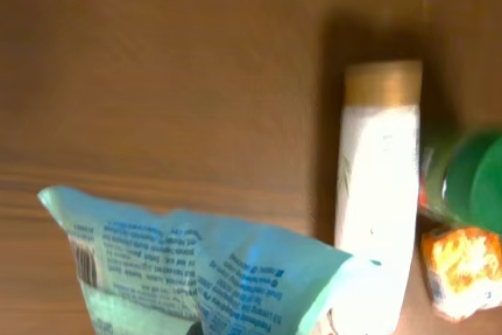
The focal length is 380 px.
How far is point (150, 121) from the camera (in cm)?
25.9
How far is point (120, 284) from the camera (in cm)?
11.0
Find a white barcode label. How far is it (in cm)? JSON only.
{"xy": [86, 272], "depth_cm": 11.8}
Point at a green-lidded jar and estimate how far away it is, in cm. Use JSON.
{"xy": [495, 171], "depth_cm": 22.9}
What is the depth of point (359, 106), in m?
0.243
